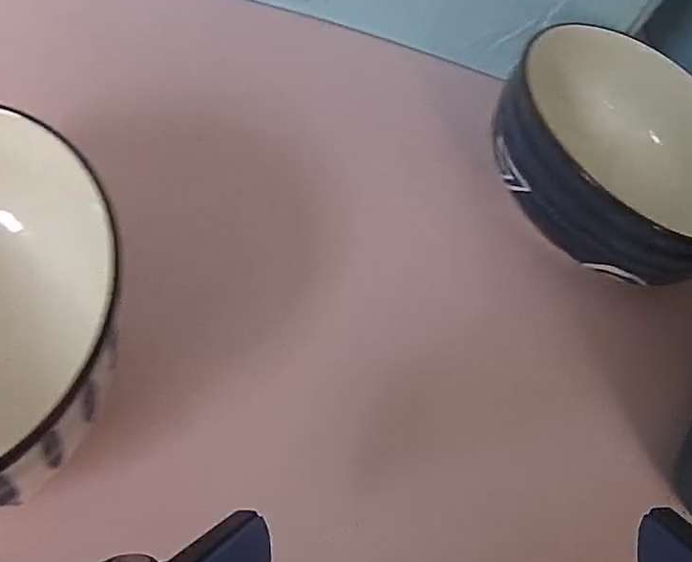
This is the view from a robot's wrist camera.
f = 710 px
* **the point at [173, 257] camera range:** 8.8 inches
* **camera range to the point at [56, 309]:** 7.3 inches
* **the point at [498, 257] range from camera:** 10.1 inches
